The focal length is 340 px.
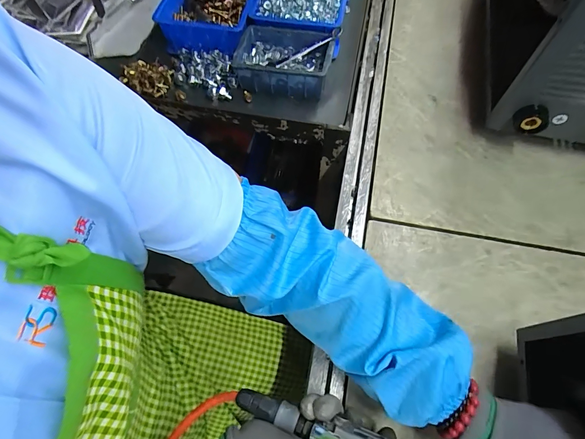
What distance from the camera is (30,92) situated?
0.168 m

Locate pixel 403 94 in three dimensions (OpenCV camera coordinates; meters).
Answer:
(0.182, -0.204, 0.555)

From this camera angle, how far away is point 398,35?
61.6 cm

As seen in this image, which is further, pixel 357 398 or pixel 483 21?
pixel 483 21

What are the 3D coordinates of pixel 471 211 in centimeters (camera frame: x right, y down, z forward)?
(24.2, -1.1, 46.0)

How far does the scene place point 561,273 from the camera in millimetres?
418

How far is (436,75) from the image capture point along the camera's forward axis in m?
0.564

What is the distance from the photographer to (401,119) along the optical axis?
1.750 ft

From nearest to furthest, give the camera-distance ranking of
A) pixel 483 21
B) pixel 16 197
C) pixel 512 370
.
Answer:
pixel 16 197
pixel 512 370
pixel 483 21

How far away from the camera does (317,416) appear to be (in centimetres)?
30.3

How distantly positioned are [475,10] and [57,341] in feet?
2.780

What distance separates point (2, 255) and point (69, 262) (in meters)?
0.030

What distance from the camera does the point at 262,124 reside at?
0.528 m

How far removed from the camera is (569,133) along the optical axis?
45.7 centimetres

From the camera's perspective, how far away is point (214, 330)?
514mm

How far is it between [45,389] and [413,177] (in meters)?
0.455

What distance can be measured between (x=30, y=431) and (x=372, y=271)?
0.260 m

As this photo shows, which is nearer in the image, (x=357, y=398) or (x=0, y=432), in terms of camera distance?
(x=0, y=432)

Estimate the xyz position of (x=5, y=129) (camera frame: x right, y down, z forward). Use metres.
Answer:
(-0.140, -0.044, 0.166)

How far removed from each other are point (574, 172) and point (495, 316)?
0.244 m

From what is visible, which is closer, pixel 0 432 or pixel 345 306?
pixel 0 432

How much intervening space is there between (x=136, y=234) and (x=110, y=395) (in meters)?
0.108

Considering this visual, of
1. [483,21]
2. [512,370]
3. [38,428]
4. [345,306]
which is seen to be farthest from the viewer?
[483,21]
